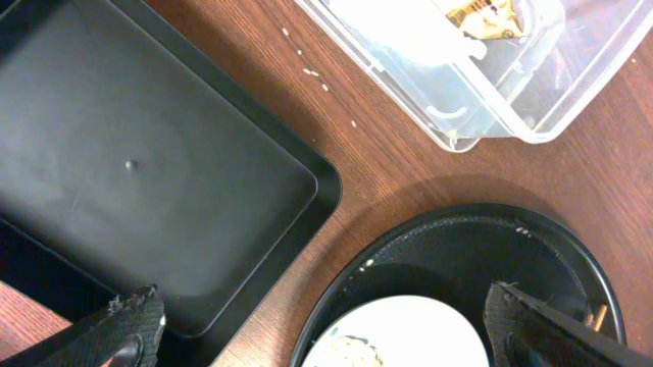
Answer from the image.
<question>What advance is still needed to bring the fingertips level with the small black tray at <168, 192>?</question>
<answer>6.0 in</answer>
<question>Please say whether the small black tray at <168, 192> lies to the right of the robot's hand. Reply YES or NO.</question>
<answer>NO</answer>
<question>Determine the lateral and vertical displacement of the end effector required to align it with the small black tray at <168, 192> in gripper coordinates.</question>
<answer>left: 4.8 in, down: 1.8 in</answer>
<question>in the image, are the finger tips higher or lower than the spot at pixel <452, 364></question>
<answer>higher</answer>
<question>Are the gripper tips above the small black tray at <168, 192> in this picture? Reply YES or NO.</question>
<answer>NO</answer>
